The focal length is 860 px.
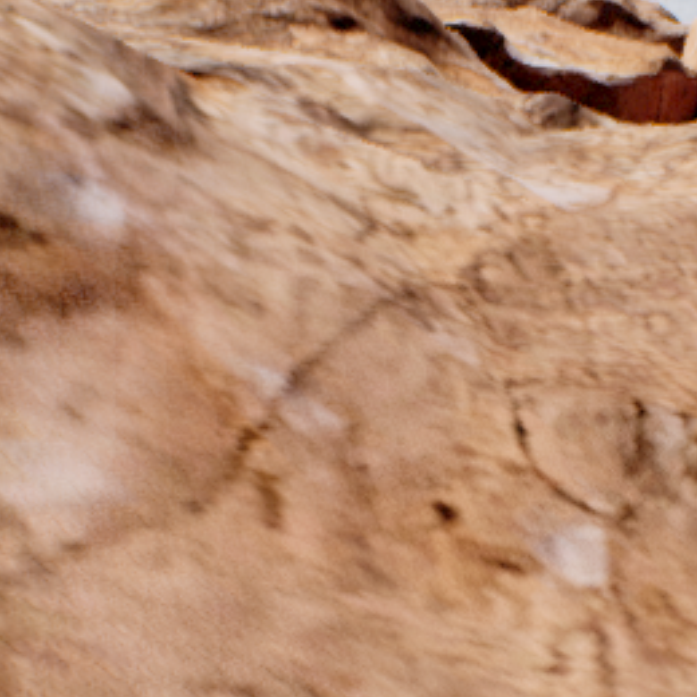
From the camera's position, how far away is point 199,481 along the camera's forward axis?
410 cm

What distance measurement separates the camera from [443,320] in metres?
6.82

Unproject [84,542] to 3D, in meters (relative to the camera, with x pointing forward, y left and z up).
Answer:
(3.24, 0.95, -0.73)

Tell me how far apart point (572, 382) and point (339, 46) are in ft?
47.7

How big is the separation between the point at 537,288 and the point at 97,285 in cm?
425

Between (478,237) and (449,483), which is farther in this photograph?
(478,237)

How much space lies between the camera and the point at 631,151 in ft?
41.1

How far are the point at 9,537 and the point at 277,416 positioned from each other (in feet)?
6.49

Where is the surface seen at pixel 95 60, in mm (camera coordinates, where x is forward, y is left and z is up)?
(7510, 1821, 2058)

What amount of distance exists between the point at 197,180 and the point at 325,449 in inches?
103

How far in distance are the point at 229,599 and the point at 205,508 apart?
2.23 ft

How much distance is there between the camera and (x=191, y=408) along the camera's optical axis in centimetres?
450

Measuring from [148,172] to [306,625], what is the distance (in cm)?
381

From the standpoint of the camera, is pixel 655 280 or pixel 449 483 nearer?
pixel 449 483

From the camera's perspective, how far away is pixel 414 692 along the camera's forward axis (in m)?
3.18

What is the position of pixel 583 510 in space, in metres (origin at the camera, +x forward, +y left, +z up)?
(5.42, -1.55, -1.06)

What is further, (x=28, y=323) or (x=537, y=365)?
(x=537, y=365)

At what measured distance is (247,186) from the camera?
720 centimetres

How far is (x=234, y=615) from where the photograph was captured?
321 cm

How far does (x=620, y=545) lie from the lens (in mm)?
5239

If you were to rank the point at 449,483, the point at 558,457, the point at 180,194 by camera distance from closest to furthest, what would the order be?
1. the point at 449,483
2. the point at 558,457
3. the point at 180,194

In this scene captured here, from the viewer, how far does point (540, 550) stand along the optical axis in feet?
16.1

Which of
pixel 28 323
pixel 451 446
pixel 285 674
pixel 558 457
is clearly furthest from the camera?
pixel 558 457
